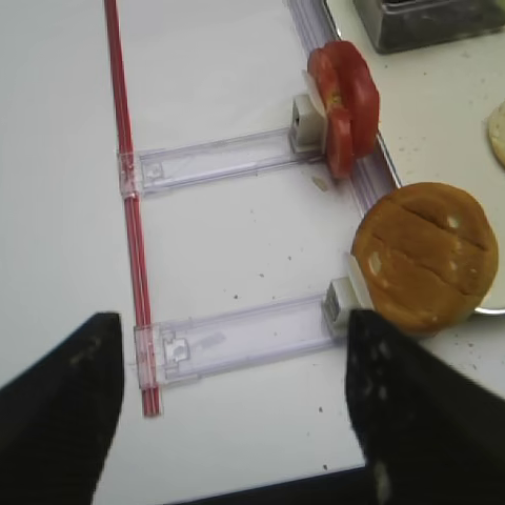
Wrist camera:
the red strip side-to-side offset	left by 7 centimetres
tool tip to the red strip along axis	24 centimetres
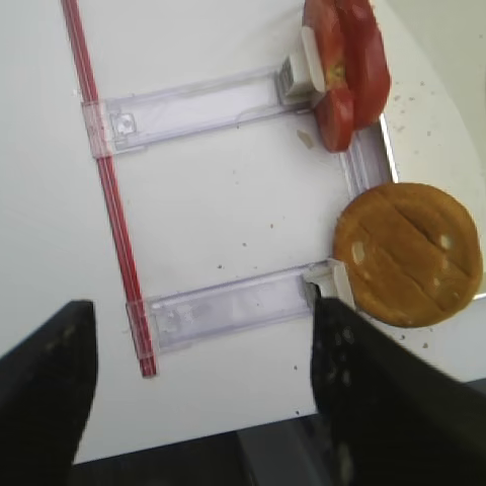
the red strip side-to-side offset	left by 5 centimetres
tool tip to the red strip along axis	21 centimetres
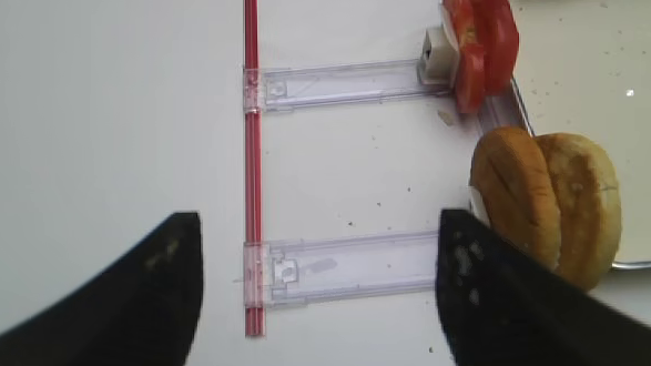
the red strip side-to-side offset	left by 4 centimetres
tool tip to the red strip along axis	15 centimetres
